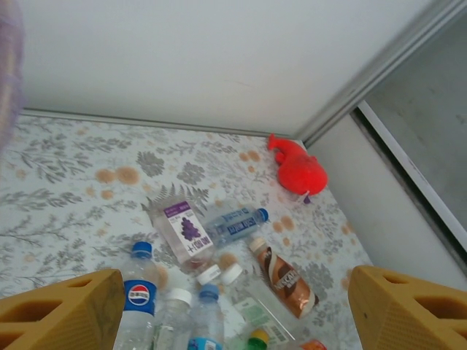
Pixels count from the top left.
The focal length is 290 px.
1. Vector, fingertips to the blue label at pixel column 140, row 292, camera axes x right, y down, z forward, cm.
(-12.0, 11.9, 28.2)
